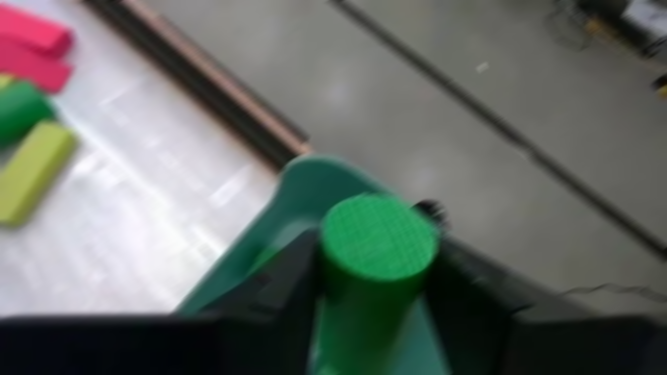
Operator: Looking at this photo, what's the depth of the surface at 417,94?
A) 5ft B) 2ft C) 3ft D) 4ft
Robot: A
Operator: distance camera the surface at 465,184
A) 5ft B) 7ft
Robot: A
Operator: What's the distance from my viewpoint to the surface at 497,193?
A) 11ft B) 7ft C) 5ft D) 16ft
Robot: C
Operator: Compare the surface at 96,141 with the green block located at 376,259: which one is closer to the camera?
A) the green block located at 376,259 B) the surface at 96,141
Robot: A
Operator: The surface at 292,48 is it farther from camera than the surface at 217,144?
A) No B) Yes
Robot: B
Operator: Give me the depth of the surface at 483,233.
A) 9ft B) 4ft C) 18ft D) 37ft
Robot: B
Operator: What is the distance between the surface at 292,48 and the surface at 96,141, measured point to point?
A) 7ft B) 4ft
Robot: B
